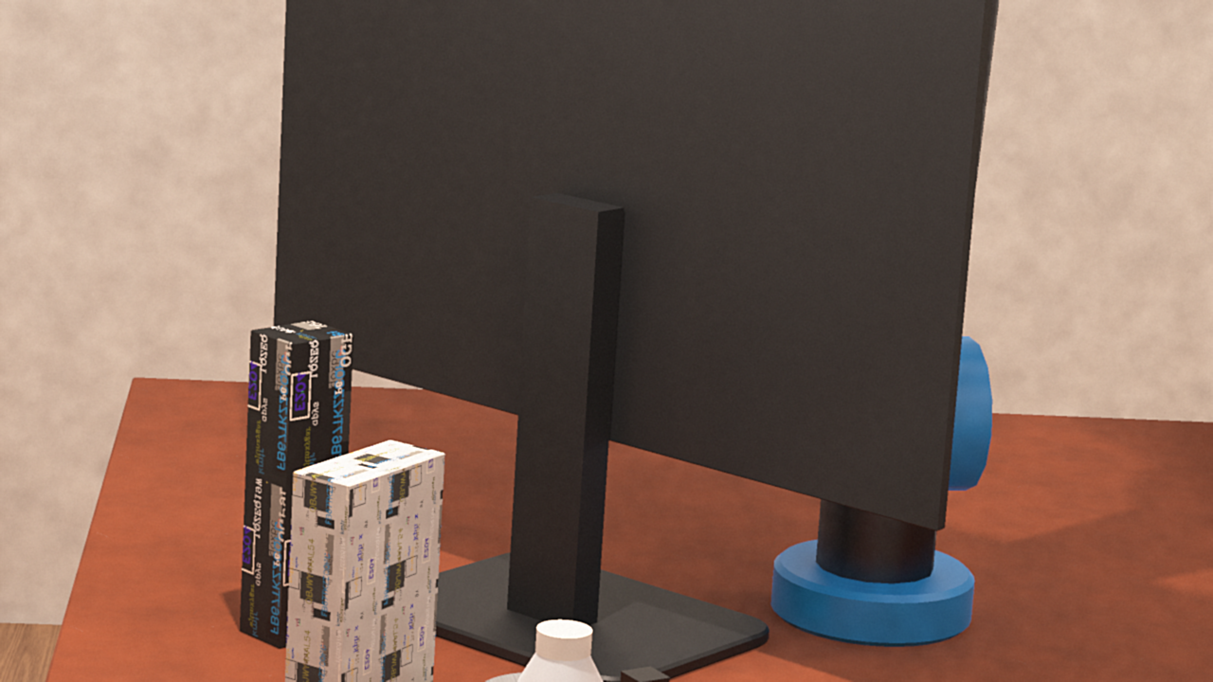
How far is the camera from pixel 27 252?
160.92 inches

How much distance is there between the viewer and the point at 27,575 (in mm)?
4189

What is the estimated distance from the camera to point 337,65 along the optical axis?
209.7 cm

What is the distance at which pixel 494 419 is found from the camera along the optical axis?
99.64 inches

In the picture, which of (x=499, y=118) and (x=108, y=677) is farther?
(x=499, y=118)

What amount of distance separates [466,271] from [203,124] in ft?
6.809

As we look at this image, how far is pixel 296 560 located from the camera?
1.731m

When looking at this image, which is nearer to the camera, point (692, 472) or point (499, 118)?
point (499, 118)

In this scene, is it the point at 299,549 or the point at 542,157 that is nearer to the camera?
the point at 299,549

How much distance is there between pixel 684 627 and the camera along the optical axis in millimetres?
2019

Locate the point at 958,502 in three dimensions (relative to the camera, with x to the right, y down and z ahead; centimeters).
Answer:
(26.5, 12.1, 237.8)

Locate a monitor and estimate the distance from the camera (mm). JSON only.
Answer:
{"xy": [643, 260], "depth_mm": 1953}

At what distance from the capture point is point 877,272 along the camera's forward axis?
184.2cm

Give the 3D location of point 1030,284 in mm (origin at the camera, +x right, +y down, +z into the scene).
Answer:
(563, -75, 4203)

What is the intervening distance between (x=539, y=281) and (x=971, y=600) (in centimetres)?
36.4

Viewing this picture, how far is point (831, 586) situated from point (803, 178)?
30.9 cm

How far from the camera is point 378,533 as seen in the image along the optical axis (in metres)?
1.735

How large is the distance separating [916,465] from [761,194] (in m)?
0.188
